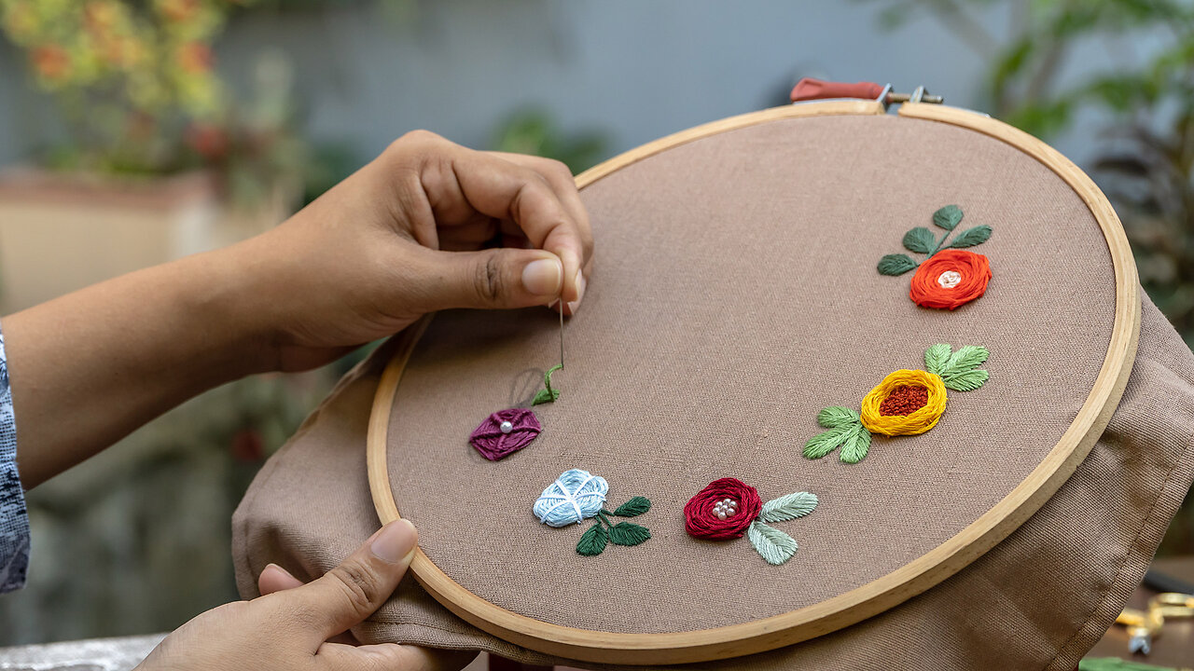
Query: Can u tell how long the wooden embroidery hoop located at (874, 590) is
I need it in inches.
Result: Approx. 10.2 inches
